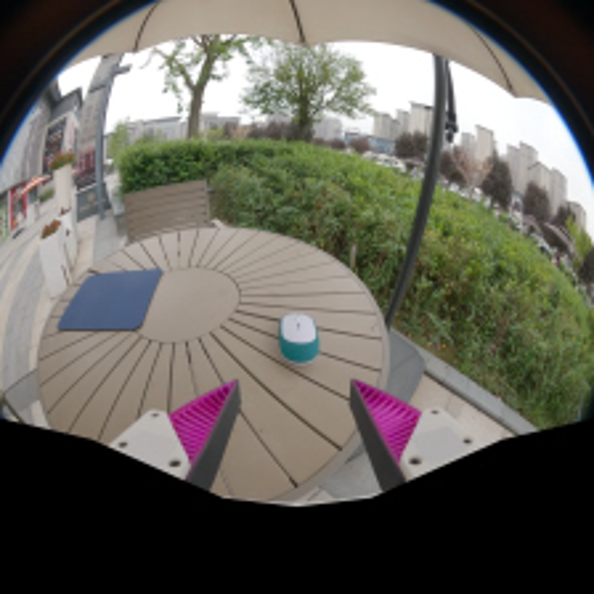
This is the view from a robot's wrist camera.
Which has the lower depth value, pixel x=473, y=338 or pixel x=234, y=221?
Pixel x=473, y=338
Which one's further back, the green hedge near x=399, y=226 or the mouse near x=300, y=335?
The green hedge
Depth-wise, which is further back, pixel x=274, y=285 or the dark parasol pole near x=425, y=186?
The dark parasol pole near x=425, y=186
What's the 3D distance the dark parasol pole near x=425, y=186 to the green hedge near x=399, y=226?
851 millimetres
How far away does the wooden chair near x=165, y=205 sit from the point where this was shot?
991 millimetres
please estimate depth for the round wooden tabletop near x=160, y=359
300 millimetres
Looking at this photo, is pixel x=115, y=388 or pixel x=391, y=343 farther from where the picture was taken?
Pixel x=391, y=343
